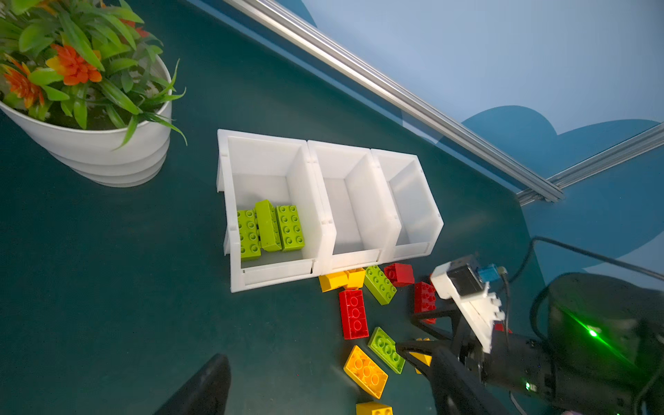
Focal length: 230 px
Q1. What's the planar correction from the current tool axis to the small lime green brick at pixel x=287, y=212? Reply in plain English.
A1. The sideways and vertical offset from the gripper's axis to the small lime green brick at pixel x=287, y=212 is 0.054 meters to the left and 0.048 meters down.

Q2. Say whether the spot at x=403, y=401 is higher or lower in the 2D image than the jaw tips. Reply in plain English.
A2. The spot at x=403, y=401 is lower in the 2D image.

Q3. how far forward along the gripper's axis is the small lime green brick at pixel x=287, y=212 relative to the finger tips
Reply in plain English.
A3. 0.256 meters from the fingertips.

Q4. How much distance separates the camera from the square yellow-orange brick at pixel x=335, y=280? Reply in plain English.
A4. About 0.335 meters.

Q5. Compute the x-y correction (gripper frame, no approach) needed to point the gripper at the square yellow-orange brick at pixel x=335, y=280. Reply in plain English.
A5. It's 0.016 meters to the right and 0.126 meters down.

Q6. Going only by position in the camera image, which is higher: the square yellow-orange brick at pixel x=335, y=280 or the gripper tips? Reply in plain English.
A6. The square yellow-orange brick at pixel x=335, y=280 is higher in the camera image.

